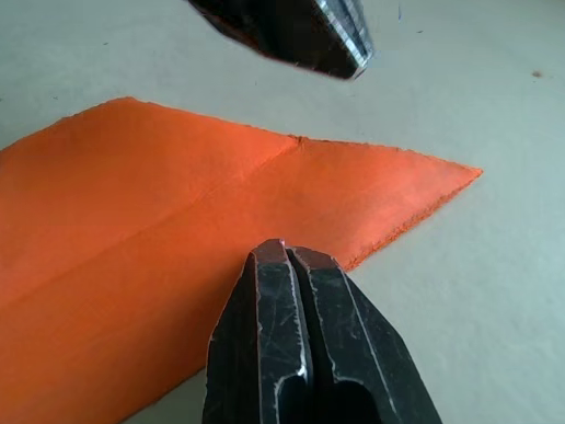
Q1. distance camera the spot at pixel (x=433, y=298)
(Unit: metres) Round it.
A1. I'd say 0.11 m.

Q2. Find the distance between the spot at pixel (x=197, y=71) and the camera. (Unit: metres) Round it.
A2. 0.16 m or so.

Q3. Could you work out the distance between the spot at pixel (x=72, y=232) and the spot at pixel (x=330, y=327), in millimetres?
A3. 71 mm

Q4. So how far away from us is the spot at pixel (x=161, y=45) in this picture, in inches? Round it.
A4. About 7 in.

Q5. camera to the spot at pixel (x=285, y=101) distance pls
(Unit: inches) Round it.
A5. 6 in, roughly.

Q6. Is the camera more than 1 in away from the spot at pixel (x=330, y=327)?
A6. Yes.

